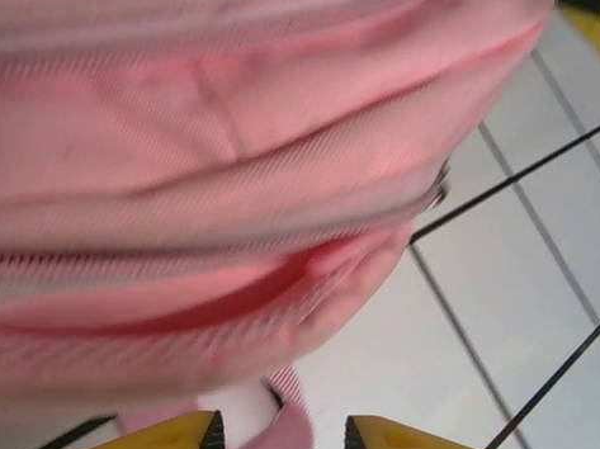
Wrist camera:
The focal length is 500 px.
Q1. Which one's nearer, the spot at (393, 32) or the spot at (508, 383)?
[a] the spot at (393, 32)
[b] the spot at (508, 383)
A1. a

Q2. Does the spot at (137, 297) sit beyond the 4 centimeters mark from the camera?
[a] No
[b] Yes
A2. b

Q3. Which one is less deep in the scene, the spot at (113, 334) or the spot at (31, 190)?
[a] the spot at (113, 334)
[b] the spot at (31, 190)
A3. b

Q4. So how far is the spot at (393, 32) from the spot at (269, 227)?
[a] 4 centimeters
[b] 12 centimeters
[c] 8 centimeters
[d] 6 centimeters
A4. d

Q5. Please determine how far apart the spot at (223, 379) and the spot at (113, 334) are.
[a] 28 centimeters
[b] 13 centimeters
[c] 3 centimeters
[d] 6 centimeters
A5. c

